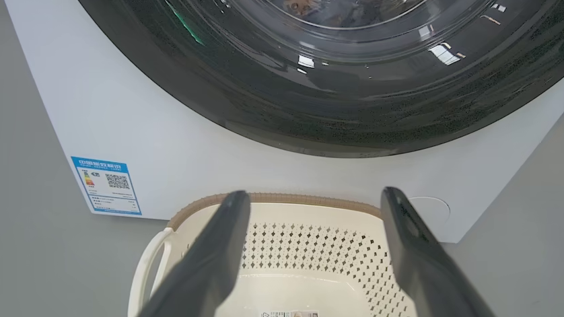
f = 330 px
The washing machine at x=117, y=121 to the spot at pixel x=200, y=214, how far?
13.9 cm

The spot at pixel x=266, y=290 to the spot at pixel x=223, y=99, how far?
27.9 cm

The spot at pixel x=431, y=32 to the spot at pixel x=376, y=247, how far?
27.6 cm

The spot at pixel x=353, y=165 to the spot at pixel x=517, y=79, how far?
20.7 cm

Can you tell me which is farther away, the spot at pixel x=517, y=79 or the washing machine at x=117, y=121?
the washing machine at x=117, y=121

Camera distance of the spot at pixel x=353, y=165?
41.4 cm

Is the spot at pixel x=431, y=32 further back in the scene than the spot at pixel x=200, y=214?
no

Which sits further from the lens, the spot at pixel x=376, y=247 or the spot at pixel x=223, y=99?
the spot at pixel x=376, y=247

